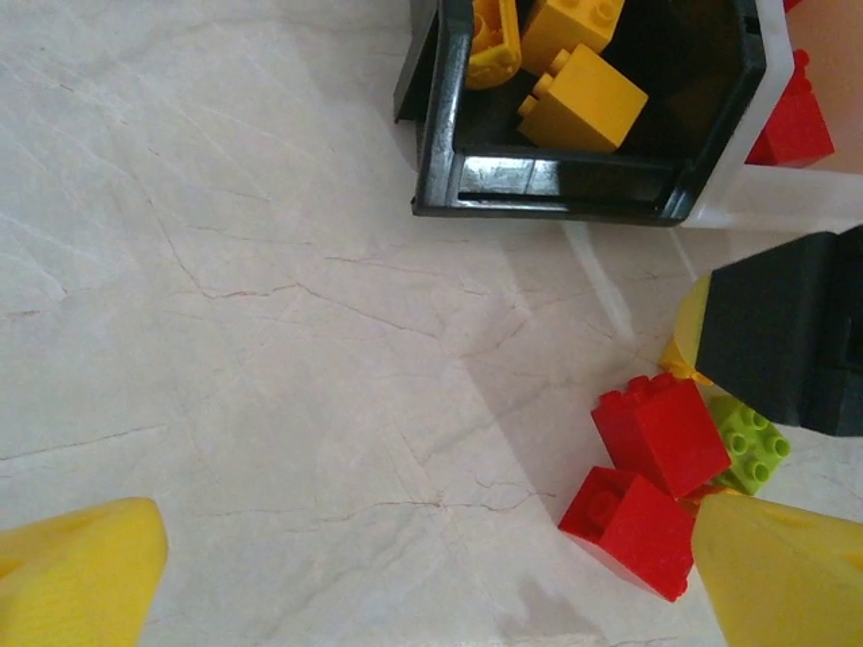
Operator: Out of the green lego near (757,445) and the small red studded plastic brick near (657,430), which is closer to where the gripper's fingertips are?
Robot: The small red studded plastic brick.
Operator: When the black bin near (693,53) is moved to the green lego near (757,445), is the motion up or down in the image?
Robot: Down.
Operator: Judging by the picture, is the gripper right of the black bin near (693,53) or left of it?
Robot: Left.
